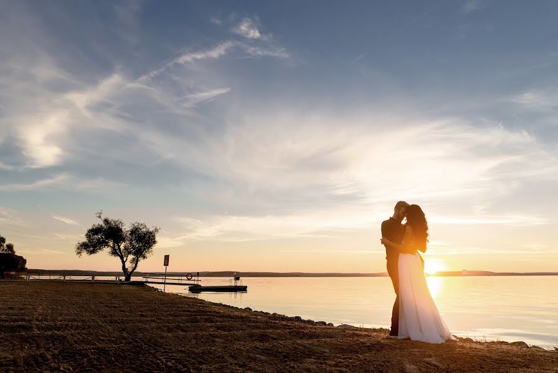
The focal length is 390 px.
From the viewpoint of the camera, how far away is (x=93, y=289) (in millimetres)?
32656

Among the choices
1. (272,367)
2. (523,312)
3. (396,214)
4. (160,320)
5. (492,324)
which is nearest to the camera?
(272,367)

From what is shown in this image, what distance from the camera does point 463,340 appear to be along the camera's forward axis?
34.2ft

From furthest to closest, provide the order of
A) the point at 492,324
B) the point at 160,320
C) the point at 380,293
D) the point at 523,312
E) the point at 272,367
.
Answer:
the point at 380,293
the point at 523,312
the point at 492,324
the point at 160,320
the point at 272,367

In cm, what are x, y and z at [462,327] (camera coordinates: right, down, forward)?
(1221, 938, 2592)

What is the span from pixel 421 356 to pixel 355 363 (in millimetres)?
1469

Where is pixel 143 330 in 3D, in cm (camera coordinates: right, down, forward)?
(-345, 365, 991)

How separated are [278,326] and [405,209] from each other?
500 cm

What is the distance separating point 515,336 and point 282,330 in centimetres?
1892

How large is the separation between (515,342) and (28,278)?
172 feet

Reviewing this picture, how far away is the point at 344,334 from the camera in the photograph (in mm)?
10141

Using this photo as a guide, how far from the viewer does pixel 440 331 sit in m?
9.11

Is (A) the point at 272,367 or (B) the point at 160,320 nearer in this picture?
(A) the point at 272,367

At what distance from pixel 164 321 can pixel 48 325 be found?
309 cm

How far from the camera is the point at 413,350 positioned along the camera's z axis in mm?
7828

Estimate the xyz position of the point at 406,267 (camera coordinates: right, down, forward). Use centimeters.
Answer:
(315, 199, 965)

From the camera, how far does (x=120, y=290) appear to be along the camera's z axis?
32.2 m

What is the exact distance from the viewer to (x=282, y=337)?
9.08 meters

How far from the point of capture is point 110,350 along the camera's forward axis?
24.3 ft

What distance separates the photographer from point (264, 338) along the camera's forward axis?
352 inches

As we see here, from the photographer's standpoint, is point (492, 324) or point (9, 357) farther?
point (492, 324)

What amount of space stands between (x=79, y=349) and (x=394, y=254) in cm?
732
